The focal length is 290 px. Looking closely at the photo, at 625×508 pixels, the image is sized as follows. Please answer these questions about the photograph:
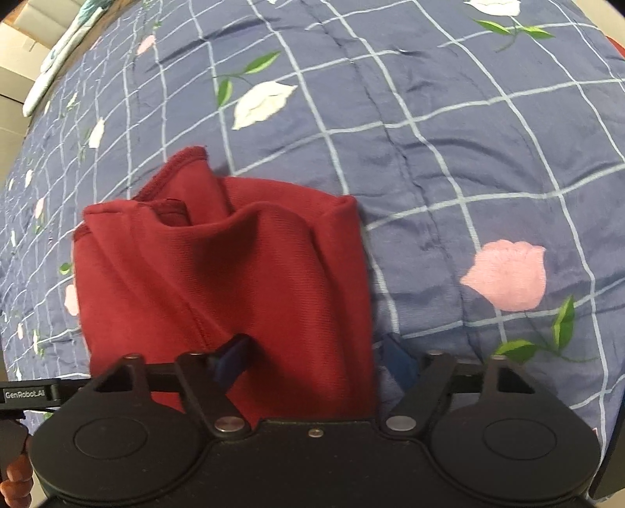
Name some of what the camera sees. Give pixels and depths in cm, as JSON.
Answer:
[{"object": "garment", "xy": [219, 281], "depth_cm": 13.6}]

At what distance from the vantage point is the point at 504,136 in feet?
0.453

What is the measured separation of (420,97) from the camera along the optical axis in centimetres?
16.0

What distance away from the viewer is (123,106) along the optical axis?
277 millimetres

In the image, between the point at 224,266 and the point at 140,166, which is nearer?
the point at 224,266

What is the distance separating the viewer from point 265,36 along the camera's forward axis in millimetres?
207

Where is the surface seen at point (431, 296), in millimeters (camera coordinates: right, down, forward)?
(63, 15, 152)

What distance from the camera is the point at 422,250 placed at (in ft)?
0.509

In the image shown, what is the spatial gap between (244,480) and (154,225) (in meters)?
0.124

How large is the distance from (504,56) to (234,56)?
236 mm

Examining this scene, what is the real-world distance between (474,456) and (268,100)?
234mm

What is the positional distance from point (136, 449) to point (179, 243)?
0.098 meters

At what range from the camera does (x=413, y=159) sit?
0.160m

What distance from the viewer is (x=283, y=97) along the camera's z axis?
19.0 cm

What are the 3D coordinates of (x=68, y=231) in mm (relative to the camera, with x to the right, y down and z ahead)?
(-356, -55, 305)

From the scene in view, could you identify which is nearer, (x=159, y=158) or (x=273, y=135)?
(x=273, y=135)

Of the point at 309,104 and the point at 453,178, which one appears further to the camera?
the point at 309,104

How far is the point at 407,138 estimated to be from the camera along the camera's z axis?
162 mm
